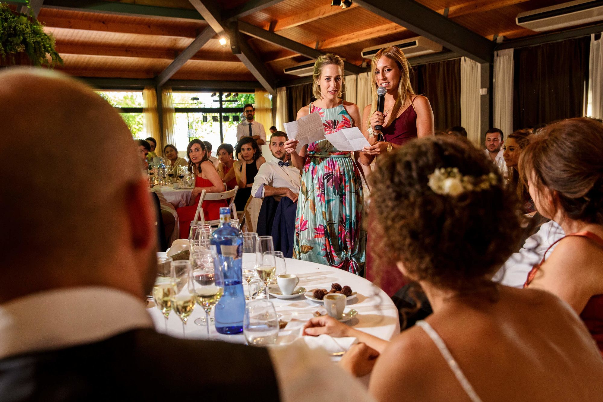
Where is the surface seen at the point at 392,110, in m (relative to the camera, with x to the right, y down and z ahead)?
(0.58, -0.58, 2.89)

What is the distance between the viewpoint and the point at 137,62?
10.8m

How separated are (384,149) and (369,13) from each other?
19.0 ft

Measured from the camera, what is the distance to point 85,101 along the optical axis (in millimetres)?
480

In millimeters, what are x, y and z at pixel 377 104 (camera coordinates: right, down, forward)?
(472, -605, 2842)

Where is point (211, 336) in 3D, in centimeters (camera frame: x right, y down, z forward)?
(-24, 36, 122)

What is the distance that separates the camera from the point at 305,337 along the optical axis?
119 cm

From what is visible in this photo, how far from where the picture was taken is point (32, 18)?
3.06m

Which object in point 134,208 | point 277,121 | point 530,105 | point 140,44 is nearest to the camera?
point 134,208

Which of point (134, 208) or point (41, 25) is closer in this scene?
point (134, 208)

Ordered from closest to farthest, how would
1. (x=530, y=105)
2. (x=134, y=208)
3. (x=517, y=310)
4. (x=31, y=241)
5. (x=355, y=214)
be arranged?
(x=31, y=241), (x=134, y=208), (x=517, y=310), (x=355, y=214), (x=530, y=105)

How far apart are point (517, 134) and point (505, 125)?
14.5ft

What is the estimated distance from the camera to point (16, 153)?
418mm

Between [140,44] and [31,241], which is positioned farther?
[140,44]

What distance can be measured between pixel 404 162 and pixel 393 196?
0.22 ft

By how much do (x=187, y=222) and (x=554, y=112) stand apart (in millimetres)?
6069

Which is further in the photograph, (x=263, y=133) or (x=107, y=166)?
(x=263, y=133)

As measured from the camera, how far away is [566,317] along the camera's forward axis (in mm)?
877

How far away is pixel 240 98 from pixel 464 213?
1298 centimetres

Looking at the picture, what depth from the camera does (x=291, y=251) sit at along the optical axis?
3902mm

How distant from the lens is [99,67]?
10.8 metres

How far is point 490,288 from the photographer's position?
0.83 meters

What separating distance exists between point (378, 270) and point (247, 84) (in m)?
12.0
